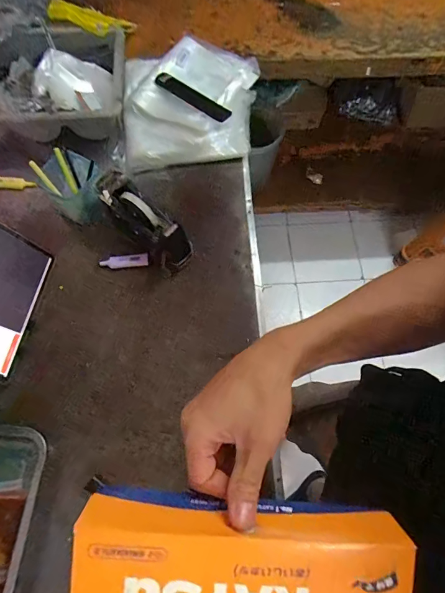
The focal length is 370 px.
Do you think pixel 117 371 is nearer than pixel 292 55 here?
Yes

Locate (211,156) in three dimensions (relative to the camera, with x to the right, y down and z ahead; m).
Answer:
(-0.025, -0.309, 0.810)

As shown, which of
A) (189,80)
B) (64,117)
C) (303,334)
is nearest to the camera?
(303,334)

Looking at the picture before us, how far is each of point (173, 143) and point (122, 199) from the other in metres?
0.220

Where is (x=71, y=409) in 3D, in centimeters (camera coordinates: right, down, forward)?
(-25.5, 19.1, 62.2)

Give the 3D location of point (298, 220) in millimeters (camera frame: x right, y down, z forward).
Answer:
(344, -344, 1676)

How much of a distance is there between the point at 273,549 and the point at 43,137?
0.853 meters

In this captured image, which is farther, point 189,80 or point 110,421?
point 189,80

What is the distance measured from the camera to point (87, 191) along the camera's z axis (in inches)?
29.04

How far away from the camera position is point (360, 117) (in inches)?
65.19

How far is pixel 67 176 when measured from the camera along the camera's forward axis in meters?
0.725

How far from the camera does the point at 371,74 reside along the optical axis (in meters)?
1.011

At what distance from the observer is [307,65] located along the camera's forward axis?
100.9cm

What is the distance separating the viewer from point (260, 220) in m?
1.685

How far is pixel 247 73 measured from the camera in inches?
34.46

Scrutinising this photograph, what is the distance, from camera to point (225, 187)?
2.697 ft

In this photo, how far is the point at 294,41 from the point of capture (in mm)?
1003

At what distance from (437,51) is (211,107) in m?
0.607

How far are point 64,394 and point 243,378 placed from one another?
0.461 metres

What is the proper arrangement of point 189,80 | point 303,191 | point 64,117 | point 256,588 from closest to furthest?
point 256,588 < point 64,117 < point 189,80 < point 303,191

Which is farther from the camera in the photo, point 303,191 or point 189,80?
point 303,191

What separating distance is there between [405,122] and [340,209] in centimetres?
51.5

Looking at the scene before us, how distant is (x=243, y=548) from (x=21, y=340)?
1.851 ft
